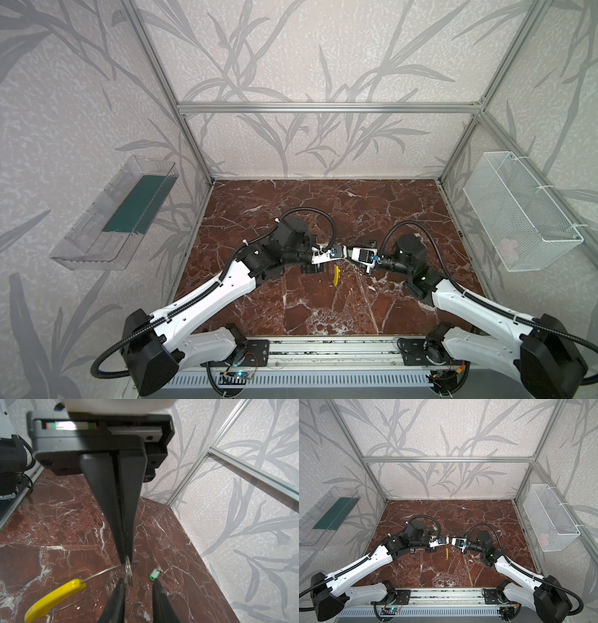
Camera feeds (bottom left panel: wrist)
[request] Estimate depth: point column 196, row 496. Round it.
[reply] 78 centimetres
[request] Estimate depth: point column 105, row 483. Round it.
[reply] 8 centimetres
[request] Estimate depth: point column 189, row 457. Round it.
[reply] 78 centimetres
[request] Estimate depth: point column 32, row 476. Round it.
[reply] 41 centimetres
[request] Estimate depth: point column 239, row 590. Round it.
[reply] 52 centimetres
